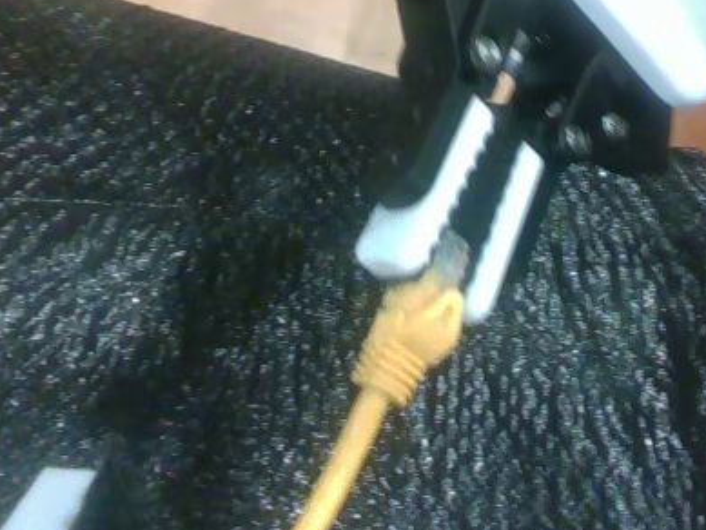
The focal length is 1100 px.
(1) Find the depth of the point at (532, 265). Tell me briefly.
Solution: The camera is separated from the point at (532, 265) by 22.0 inches.
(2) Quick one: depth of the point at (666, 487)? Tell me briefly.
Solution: The distance from the camera to the point at (666, 487) is 21.4 inches.
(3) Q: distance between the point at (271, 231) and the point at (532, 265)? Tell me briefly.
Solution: The estimated distance from the point at (532, 265) to the point at (271, 231) is 5.3 inches.
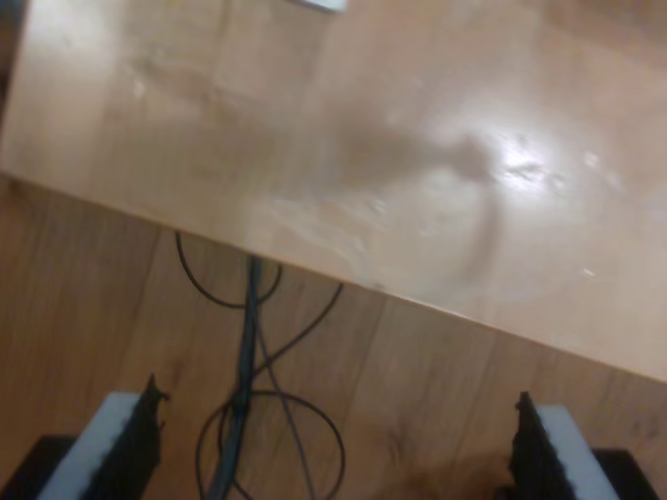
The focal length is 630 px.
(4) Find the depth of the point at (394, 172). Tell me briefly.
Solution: The camera is separated from the point at (394, 172) by 11.5 inches.
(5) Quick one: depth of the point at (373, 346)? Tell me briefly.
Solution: The distance from the camera to the point at (373, 346) is 36.5 inches.
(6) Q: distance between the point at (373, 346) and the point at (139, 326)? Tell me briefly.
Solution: The estimated distance from the point at (139, 326) to the point at (373, 346) is 13.7 inches.
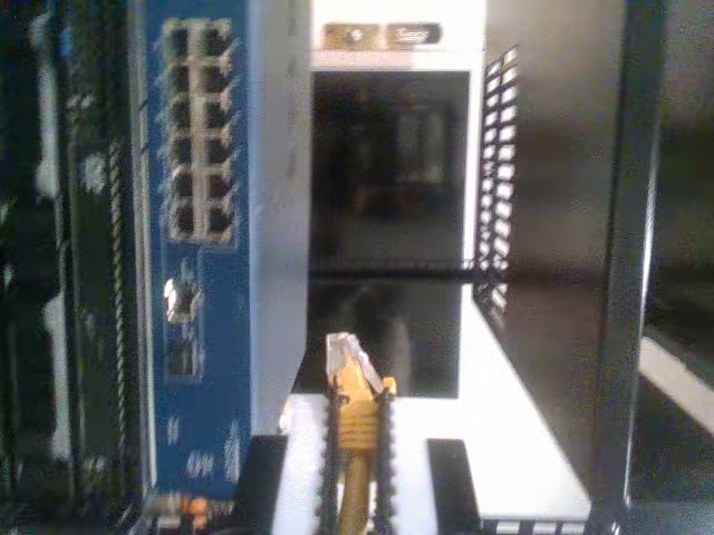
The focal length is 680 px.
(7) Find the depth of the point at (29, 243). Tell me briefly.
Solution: The camera is separated from the point at (29, 243) by 11.0 inches.
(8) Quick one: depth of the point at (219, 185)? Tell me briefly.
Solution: The distance from the camera to the point at (219, 185) is 11.4 inches.
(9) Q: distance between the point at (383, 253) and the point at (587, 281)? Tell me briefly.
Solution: The estimated distance from the point at (587, 281) to the point at (383, 253) is 28.9 inches.
